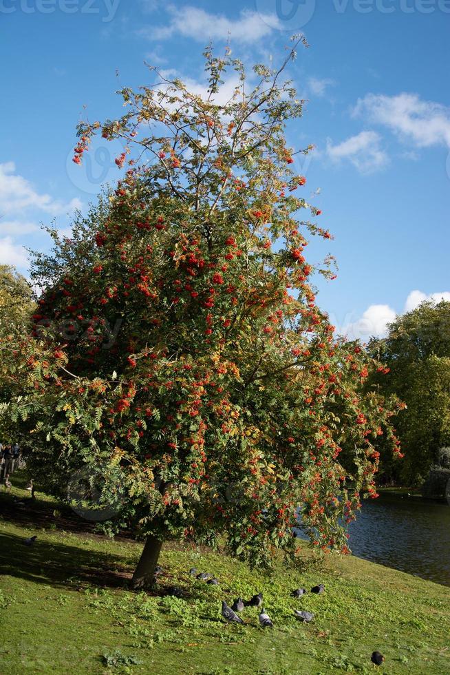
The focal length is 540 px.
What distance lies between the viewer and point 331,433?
11.8m

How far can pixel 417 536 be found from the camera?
105 ft

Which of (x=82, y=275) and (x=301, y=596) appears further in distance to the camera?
(x=301, y=596)

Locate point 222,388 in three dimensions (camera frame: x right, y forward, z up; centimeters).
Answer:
(-5, 1040, -97)

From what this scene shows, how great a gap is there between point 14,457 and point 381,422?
22.7m

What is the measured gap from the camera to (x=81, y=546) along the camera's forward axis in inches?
690

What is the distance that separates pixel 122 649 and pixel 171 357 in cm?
516

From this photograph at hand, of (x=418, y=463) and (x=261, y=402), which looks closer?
(x=261, y=402)

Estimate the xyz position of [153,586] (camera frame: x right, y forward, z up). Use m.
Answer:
(-1.78, 13.38, -6.15)

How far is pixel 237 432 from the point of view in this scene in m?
10.5

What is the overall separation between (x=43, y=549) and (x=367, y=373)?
10984 mm

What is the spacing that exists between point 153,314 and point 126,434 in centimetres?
255

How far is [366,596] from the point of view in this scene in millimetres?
16828

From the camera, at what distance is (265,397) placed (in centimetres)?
1152

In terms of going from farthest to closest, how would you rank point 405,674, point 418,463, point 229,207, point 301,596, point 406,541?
point 418,463 → point 406,541 → point 301,596 → point 229,207 → point 405,674

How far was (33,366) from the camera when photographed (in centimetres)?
956

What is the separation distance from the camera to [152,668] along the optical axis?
27.3 feet

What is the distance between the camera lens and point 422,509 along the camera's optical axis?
145 ft

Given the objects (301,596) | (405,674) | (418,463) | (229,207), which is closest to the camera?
(405,674)

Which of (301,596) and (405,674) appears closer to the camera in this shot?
(405,674)

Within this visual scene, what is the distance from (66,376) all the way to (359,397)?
639 cm

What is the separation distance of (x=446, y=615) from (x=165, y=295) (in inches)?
508

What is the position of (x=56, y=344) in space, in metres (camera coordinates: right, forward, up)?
(-3.47, 11.17, -0.15)
